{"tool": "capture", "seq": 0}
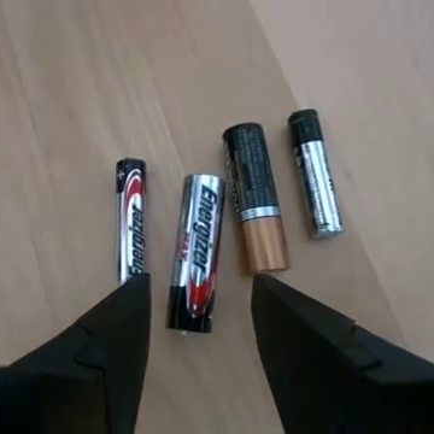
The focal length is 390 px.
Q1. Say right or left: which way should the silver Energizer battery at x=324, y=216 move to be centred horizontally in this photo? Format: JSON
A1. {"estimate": "left"}

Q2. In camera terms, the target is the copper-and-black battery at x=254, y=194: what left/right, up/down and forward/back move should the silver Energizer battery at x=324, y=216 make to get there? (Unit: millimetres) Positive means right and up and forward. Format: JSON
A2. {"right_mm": -22, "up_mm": 7, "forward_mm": -1}

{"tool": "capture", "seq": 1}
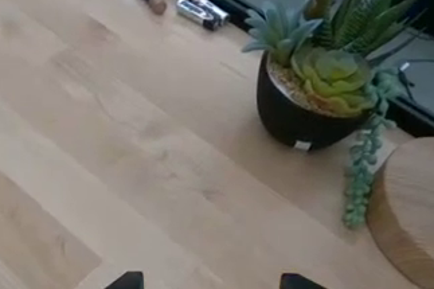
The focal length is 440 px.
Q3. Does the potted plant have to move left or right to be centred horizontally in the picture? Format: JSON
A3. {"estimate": "left"}

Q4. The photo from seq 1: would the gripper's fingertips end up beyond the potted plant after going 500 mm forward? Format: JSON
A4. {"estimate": true}

